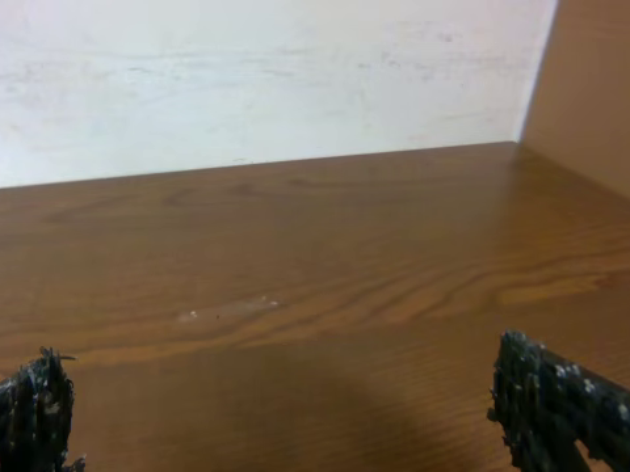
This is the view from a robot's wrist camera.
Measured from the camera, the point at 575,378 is 7.6 centimeters away.
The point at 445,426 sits 27.8 centimeters from the camera.
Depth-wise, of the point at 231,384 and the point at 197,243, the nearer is the point at 231,384.
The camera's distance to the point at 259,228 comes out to 47.2 centimeters.
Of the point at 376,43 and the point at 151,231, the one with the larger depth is the point at 376,43.
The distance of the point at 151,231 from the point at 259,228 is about 12.0 centimeters.
